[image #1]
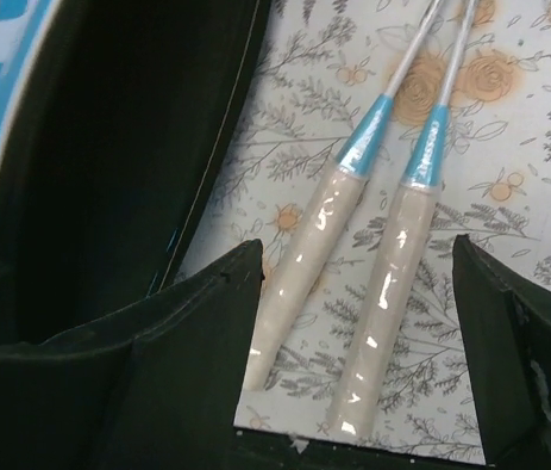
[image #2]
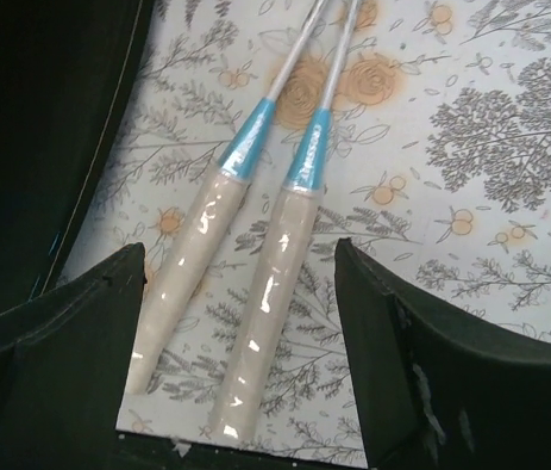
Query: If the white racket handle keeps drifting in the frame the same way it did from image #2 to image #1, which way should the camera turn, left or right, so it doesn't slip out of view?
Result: right
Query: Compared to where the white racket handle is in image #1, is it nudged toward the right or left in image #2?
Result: left
